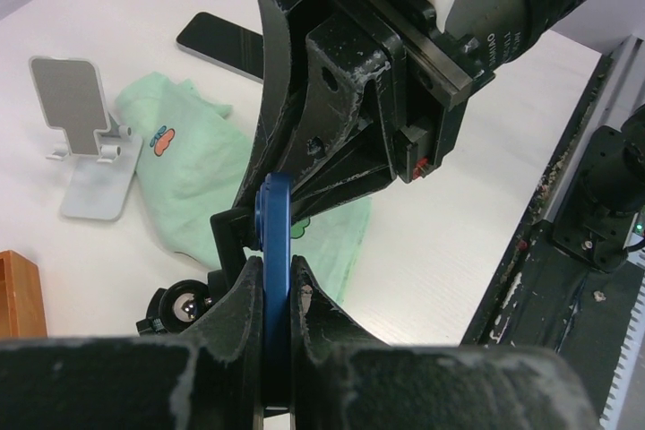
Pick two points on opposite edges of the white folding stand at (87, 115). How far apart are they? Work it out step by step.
Physical size ≈ 15.5 cm
Edges: (77, 59), (108, 220)
Apparent size = √((108 - 77)² + (220 - 59)²) = 164 px
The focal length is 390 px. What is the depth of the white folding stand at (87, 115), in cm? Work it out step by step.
Depth = focal length × physical size / apparent size = 390 × 15.5 / 164 = 36.9 cm
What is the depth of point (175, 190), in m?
0.388
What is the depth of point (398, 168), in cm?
17.0
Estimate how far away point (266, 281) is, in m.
0.108
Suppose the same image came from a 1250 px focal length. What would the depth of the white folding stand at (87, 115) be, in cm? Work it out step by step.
Depth = focal length × physical size / apparent size = 1250 × 15.5 / 164 = 118.1 cm
